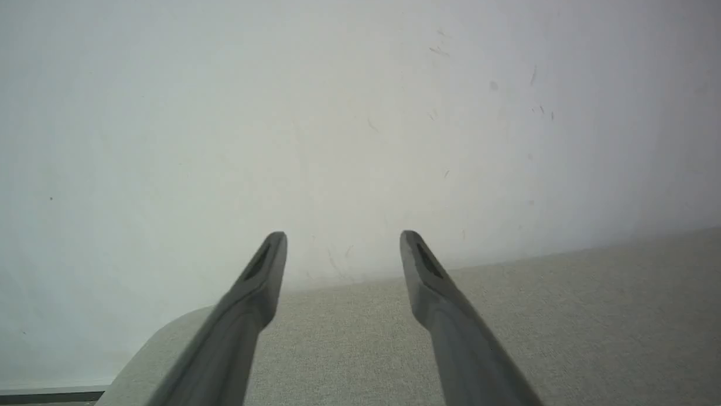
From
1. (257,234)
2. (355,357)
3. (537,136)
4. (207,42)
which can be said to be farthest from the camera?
(257,234)

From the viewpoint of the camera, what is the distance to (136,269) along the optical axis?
59.5 centimetres

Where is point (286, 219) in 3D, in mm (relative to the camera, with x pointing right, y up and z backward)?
(-143, -32, -554)

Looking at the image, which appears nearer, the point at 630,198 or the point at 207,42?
the point at 207,42

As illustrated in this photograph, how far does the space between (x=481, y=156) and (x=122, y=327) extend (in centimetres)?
88.7

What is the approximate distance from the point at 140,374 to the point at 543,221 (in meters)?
0.70

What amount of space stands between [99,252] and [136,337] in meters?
0.25

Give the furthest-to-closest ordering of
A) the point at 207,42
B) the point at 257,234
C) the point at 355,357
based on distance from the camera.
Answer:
1. the point at 257,234
2. the point at 207,42
3. the point at 355,357

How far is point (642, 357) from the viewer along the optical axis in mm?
249

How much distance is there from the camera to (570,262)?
0.40 metres

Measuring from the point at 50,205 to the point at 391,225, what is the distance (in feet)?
2.20

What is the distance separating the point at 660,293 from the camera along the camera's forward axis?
1.015 feet

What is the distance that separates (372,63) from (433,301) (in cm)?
43.8

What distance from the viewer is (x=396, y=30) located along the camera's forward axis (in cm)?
42.2

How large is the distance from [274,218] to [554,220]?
0.55m

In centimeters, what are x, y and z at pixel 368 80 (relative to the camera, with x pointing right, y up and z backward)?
(1.2, 19.3, -45.0)

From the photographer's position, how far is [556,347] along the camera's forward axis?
0.28 metres

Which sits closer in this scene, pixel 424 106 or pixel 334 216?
pixel 424 106

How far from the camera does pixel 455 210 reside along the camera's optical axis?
0.55 metres

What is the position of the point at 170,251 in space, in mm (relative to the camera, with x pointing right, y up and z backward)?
(-392, -99, -578)

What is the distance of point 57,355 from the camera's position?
0.71m

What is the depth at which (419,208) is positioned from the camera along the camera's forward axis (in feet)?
1.80
